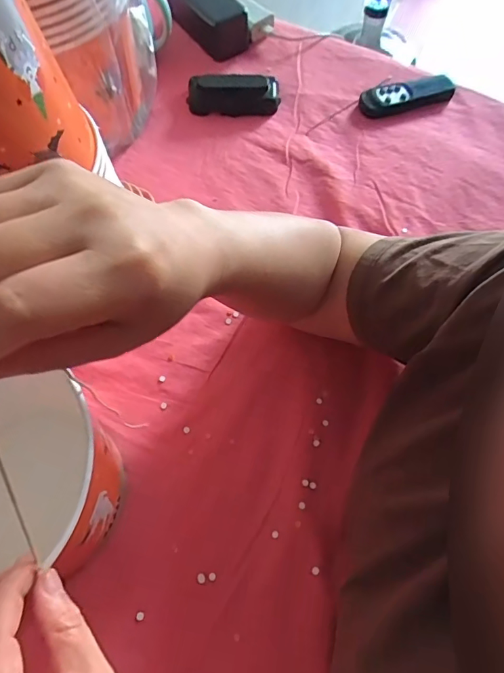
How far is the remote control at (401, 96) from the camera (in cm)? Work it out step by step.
Opposite edges: (358, 107), (455, 84)
Real span across the view ≈ 11.8 cm
Span in the image = √((455 − 358)² + (107 − 84)²) = 100 px
Focal length ≈ 460 px
Depth = focal length × real span / span in the image = 460 × 11.8 / 100 = 54.3 cm
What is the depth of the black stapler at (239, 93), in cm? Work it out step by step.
Opposite edges: (187, 97), (280, 97)
Real span across the view ≈ 10.9 cm
Span in the image = 280 − 187 = 93 px
Depth = focal length × real span / span in the image = 460 × 10.9 / 93 = 53.9 cm
